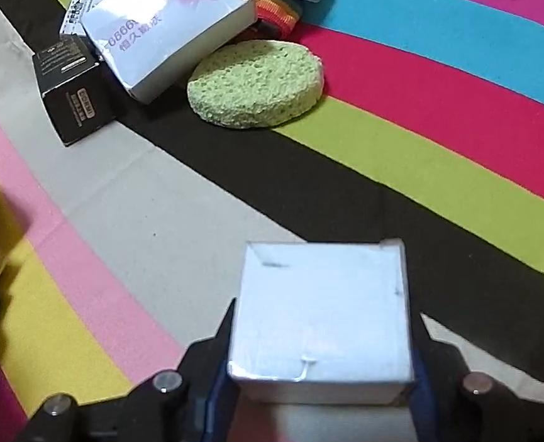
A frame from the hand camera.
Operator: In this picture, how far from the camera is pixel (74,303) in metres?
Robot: ~0.15 m
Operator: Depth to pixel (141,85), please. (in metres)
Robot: ~0.21 m
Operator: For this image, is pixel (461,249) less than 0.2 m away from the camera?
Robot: yes
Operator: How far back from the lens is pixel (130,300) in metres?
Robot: ~0.15 m
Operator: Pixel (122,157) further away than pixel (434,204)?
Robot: yes
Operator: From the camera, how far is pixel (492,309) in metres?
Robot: ~0.12 m
